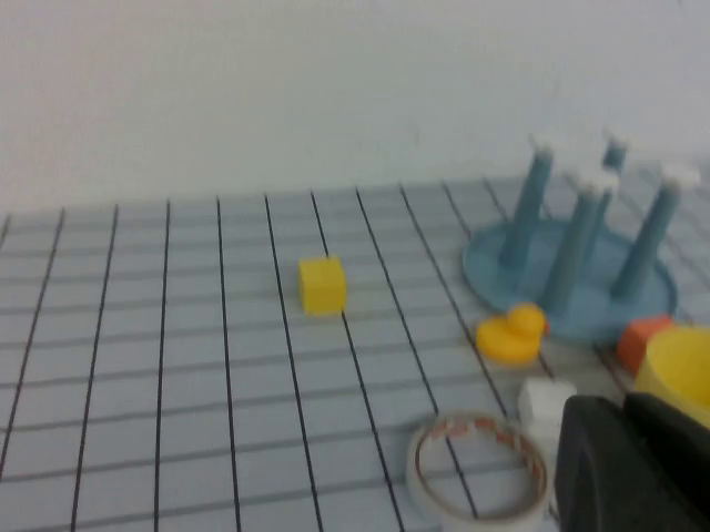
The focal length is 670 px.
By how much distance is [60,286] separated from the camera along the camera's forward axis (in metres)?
0.568

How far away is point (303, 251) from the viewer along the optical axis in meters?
0.641

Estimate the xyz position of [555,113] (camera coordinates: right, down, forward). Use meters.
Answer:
(0.199, -0.160, 0.680)

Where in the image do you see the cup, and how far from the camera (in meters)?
[683,367], 0.483 meters

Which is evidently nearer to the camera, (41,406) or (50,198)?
(41,406)

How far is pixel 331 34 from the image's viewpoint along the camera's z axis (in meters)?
0.587

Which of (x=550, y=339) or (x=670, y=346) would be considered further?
(x=550, y=339)

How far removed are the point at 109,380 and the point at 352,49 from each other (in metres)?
0.344

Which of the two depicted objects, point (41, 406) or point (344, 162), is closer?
point (41, 406)

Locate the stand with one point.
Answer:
(498, 261)

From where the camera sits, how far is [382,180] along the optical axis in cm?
68.7

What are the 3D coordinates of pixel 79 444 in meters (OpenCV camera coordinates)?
(-0.180, 0.112, 0.443)

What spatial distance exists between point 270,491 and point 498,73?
17.04 inches

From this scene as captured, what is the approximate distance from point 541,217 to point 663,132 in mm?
160

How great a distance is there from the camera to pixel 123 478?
0.426m

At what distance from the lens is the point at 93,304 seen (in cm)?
55.4

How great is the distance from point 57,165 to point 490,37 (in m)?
0.408

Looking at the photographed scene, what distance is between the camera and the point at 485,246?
66.2 centimetres

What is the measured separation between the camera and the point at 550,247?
2.198ft
